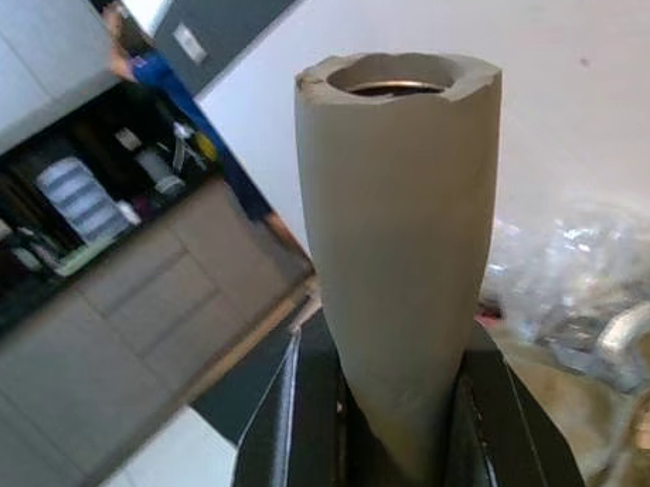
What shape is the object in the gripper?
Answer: It is a roughly cylindrical tube that narrows toward the bottom.
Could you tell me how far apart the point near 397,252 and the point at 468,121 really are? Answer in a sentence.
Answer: In the real scene, the point near 397,252 and the point at 468,121 are separated by 0.6 inches, point to point.
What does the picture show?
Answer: A black gripper holds a grey, hollow-topped object in front of a tilted view of a kitchen, with a cluttered dark counter on the left and clear plastic on the right.
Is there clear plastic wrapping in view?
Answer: Yes, on the right.
